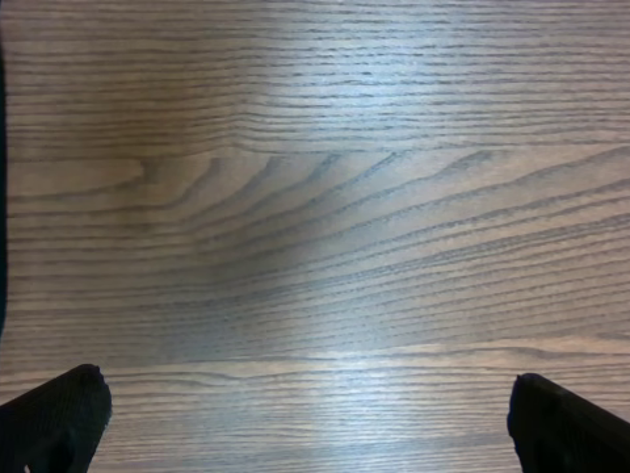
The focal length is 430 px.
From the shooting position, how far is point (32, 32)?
0.651 ft

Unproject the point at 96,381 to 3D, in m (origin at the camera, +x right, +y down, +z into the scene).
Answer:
(-0.047, 0.031, 0.090)

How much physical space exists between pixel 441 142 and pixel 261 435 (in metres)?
0.213

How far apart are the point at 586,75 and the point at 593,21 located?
26 mm

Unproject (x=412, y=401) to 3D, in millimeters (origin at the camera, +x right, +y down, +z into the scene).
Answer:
(64, 108, 279)

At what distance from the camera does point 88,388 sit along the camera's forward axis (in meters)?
0.087

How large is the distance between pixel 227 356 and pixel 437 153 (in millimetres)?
170

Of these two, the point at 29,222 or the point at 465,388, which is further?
the point at 465,388

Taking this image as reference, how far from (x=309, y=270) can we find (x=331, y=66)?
4.33 inches

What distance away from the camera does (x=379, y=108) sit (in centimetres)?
22.3

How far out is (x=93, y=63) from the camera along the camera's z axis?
0.672 feet

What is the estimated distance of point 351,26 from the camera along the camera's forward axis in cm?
21.0

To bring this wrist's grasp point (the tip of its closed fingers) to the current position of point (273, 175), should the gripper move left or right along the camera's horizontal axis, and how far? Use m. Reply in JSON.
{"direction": "left", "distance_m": 0.020}

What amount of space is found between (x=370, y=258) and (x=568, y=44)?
0.502 ft

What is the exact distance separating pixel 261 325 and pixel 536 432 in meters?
0.185

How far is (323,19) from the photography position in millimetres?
208

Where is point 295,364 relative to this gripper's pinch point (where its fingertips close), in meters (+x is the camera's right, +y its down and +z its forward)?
(-0.010, 0.045, 0.169)

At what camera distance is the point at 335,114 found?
222 millimetres

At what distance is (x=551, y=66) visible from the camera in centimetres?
22.4

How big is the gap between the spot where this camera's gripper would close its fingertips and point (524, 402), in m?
0.047

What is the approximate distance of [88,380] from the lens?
0.087 m

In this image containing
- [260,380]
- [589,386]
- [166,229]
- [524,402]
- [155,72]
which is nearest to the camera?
[524,402]

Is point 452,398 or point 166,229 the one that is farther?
point 452,398

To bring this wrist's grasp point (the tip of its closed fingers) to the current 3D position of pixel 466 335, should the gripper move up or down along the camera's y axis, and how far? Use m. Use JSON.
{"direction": "down", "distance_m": 0.028}

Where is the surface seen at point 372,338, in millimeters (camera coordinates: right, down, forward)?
(35, 63, 263)

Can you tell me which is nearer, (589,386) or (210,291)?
(210,291)

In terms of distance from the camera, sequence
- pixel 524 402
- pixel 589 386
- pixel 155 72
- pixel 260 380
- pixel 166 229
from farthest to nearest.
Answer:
pixel 589 386 > pixel 260 380 > pixel 166 229 > pixel 155 72 > pixel 524 402
